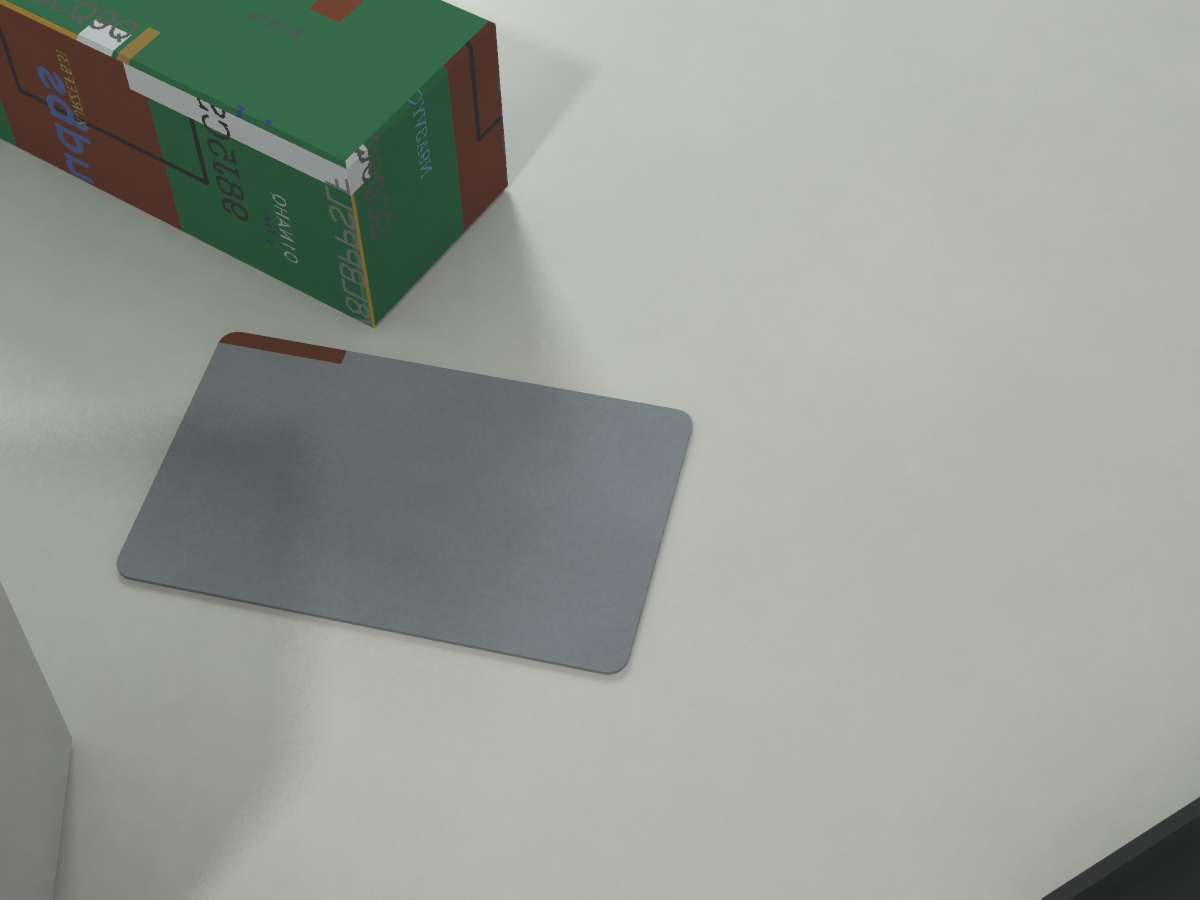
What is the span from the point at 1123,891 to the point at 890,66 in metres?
0.180

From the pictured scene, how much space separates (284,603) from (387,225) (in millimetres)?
69

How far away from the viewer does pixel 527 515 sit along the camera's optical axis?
1.095ft

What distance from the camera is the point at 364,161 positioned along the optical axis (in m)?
0.332

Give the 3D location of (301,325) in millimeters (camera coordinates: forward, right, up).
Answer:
(361, -54, 22)

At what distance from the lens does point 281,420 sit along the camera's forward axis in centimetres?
34.7

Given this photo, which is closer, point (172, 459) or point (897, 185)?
point (172, 459)

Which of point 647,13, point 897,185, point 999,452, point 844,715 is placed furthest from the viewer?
point 647,13

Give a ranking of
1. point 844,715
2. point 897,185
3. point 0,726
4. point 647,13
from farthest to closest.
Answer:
point 647,13 → point 897,185 → point 844,715 → point 0,726

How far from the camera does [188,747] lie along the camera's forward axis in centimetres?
30.9

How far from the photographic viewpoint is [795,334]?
0.358 meters

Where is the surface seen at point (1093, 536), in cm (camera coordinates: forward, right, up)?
(33.0, 8.1, -1.4)

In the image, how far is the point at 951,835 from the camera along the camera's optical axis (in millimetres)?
298

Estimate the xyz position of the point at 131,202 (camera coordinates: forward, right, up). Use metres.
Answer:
(0.379, -0.088, 0.047)

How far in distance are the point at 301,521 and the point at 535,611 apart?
0.043 metres

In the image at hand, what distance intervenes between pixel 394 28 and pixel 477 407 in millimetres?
67

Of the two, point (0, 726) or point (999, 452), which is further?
point (999, 452)

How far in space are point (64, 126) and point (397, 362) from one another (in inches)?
3.14

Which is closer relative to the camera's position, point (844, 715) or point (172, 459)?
point (844, 715)

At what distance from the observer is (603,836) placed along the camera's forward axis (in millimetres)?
299

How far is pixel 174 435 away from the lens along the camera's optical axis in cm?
34.7

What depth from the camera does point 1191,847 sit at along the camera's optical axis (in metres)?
0.292

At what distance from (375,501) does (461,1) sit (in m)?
0.128
